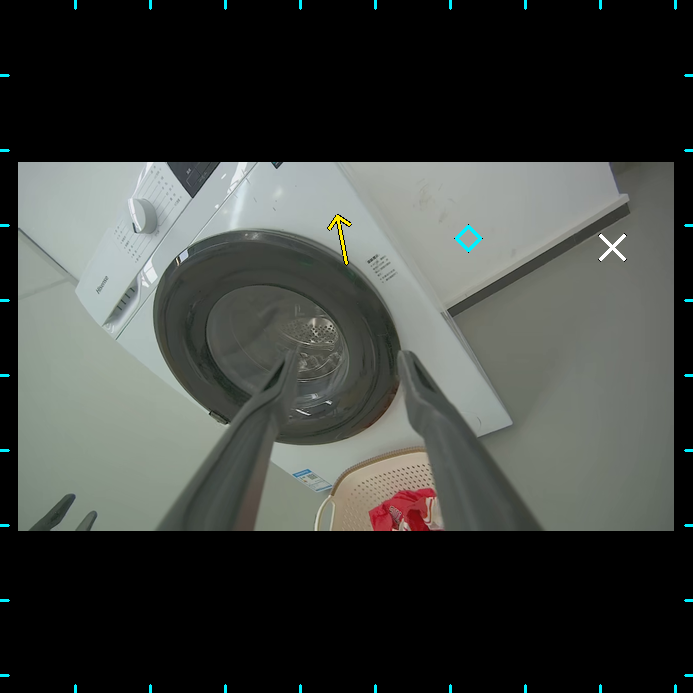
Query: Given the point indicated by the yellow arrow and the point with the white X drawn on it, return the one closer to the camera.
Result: The point indicated by the yellow arrow.
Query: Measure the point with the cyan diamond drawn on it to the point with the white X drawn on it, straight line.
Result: About 42.6 centimeters.
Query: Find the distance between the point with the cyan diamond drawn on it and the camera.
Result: About 89.3 centimeters.
